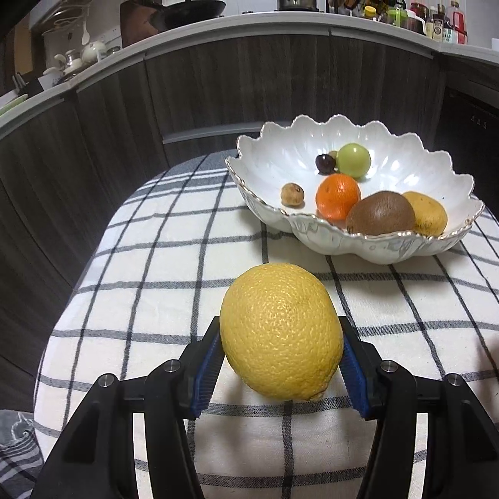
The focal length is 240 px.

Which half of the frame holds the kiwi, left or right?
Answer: right
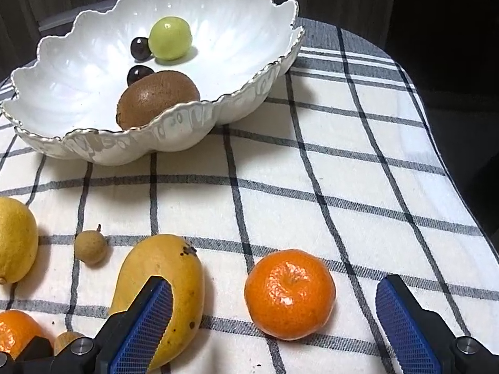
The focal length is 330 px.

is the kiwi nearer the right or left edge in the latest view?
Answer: left
